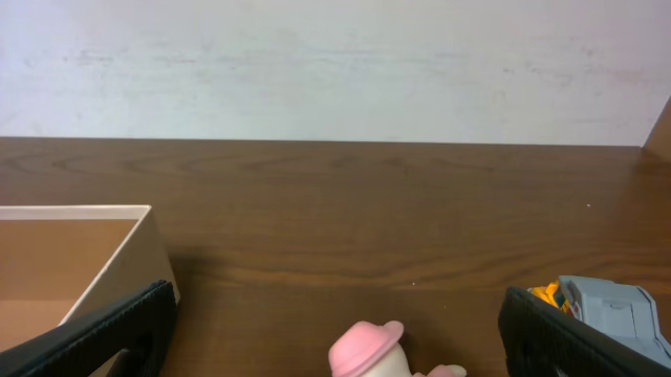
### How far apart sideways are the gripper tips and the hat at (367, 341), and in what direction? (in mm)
Probably 22 mm to the right.

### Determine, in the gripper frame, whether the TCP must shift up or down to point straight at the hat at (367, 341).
It's down in the gripper's frame.

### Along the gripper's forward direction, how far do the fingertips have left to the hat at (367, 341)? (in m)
0.085 m from the fingertips.

